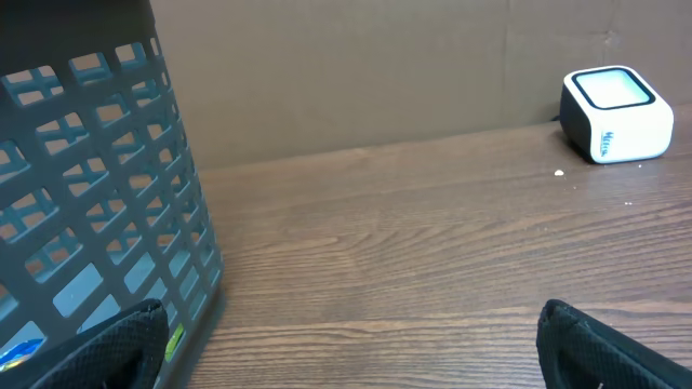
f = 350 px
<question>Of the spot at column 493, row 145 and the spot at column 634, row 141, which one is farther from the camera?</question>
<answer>It would be the spot at column 493, row 145.</answer>
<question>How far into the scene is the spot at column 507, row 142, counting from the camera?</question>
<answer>That's 54.0 cm.</answer>
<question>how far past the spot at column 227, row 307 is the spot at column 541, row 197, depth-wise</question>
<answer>Approximately 6.0 cm.</answer>
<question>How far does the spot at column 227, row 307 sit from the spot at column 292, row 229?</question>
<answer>roughly 12.7 cm</answer>
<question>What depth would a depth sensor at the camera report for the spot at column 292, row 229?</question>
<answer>Somewhere near 44.1 cm.</answer>
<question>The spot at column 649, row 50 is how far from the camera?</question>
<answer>Around 51.7 cm.</answer>
